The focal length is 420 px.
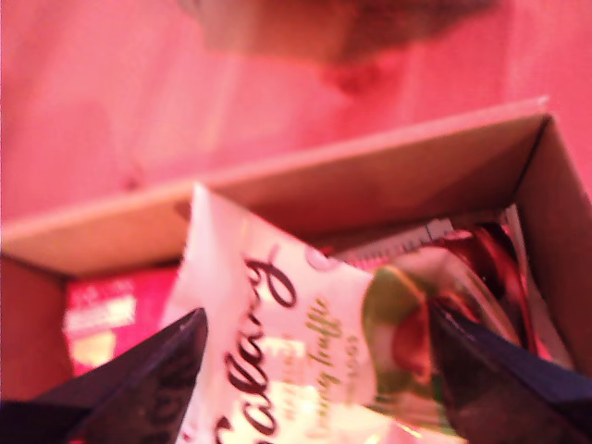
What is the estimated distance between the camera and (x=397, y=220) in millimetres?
172

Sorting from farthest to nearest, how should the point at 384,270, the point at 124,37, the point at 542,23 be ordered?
the point at 124,37, the point at 542,23, the point at 384,270

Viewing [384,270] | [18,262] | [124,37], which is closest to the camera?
[384,270]

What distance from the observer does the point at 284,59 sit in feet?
0.76

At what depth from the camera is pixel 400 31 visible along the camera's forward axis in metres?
0.22

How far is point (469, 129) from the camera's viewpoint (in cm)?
11.9

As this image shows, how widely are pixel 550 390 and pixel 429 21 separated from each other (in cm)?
19.4

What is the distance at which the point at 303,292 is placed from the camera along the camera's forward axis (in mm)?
131

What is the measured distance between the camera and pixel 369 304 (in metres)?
0.13

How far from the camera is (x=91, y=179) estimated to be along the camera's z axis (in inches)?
9.32

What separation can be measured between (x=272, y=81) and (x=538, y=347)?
177 mm

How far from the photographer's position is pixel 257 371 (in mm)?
133

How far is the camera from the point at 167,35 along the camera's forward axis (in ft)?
0.86

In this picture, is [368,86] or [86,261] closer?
[86,261]

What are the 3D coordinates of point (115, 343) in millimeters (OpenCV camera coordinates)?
(-71, 44, 159)

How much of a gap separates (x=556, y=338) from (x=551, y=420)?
89mm

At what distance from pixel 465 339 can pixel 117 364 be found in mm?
83

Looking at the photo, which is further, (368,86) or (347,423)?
(368,86)

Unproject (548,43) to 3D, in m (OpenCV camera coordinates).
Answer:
(0.115, -0.086, 0.195)

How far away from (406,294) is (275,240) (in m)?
0.04

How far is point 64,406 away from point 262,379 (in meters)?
0.07

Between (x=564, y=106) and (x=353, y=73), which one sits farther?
(x=353, y=73)

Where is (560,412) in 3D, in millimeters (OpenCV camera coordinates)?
(46, 33, 74)
